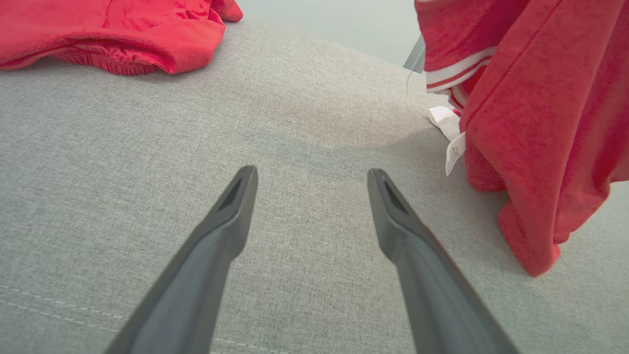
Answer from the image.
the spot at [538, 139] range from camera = 186 mm
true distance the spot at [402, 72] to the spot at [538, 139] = 287 mm
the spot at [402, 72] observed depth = 435 mm
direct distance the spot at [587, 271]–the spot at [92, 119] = 451 mm
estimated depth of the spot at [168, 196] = 179 mm
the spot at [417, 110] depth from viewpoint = 344 mm
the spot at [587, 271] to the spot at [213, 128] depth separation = 37 mm
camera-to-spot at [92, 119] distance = 192 mm
